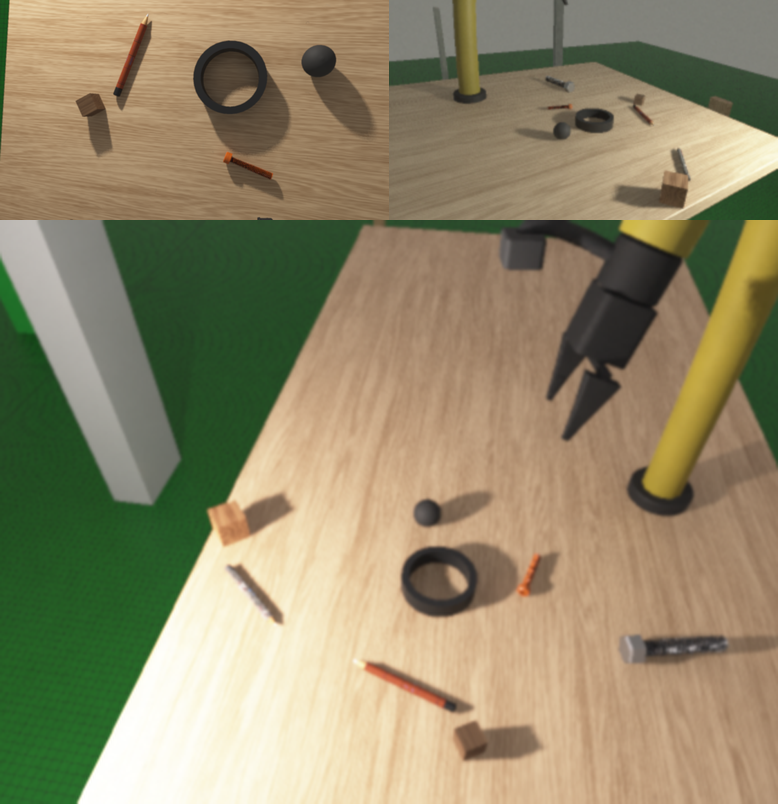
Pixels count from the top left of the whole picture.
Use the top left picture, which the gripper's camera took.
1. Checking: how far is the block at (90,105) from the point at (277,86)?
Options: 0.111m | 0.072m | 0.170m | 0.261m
0.261m
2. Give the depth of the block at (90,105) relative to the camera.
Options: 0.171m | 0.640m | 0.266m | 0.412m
0.412m
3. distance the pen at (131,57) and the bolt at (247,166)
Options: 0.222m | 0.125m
0.222m
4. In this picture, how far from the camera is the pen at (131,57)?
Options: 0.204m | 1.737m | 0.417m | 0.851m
0.417m
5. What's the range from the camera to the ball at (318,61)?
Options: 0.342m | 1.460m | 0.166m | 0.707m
0.342m
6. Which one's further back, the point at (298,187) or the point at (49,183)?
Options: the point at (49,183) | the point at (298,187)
the point at (49,183)
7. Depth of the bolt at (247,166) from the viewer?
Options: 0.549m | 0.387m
0.387m
